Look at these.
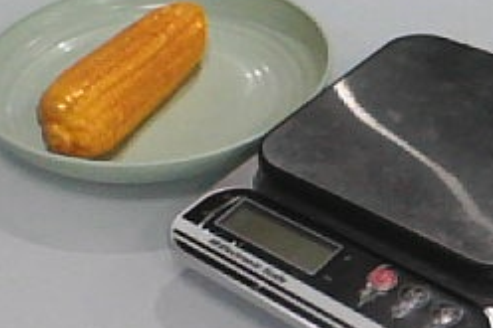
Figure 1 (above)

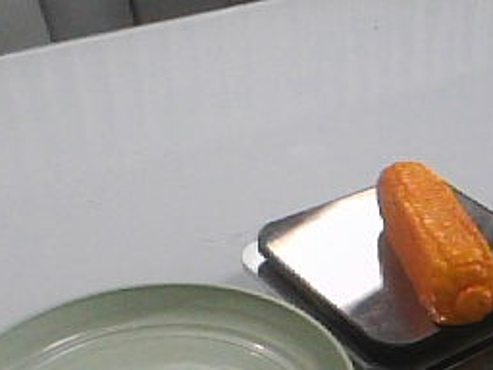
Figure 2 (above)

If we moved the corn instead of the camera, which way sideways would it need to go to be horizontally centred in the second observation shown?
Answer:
left
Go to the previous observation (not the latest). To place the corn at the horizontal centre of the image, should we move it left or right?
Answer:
right
